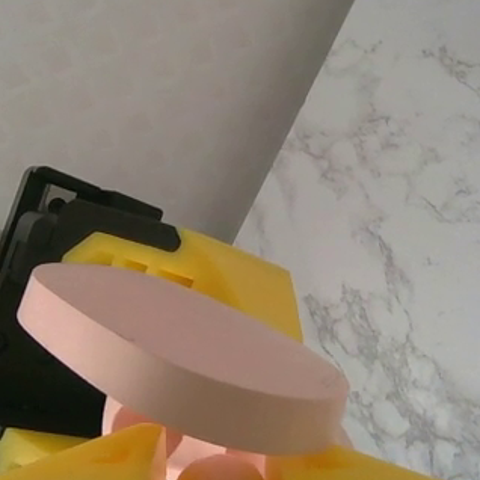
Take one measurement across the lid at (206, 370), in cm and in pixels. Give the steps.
True span ≈ 5.2 cm
Edge pixels: (25, 291), (342, 429)
Span in pixels = √((342 − 25)² + (429 − 291)²) = 346 px
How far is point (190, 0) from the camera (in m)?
0.66
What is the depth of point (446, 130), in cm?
50.6
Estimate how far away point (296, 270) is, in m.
0.62
